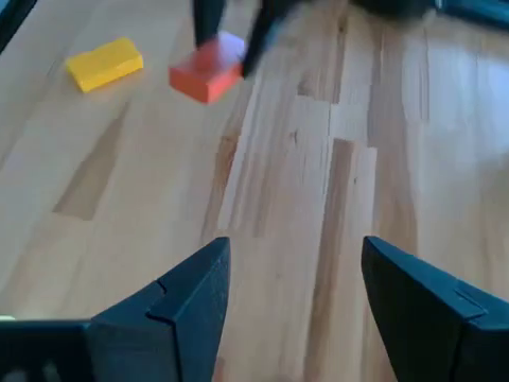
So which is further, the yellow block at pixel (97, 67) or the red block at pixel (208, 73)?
the yellow block

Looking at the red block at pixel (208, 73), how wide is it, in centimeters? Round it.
3 centimetres

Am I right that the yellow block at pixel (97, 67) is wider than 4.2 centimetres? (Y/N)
N

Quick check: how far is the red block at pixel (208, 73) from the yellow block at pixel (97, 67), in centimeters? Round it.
15 centimetres

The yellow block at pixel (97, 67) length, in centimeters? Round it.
6 centimetres

